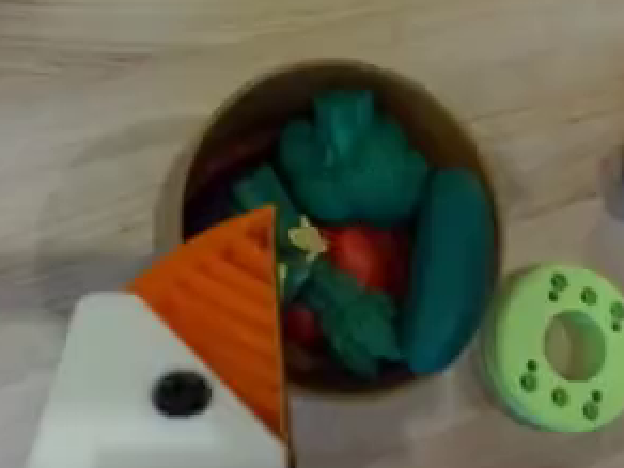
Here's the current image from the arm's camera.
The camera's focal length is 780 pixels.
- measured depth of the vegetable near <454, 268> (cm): 30.8
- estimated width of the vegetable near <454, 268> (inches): 1.3
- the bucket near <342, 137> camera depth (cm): 31.9
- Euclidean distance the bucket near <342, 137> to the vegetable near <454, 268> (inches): 2.7
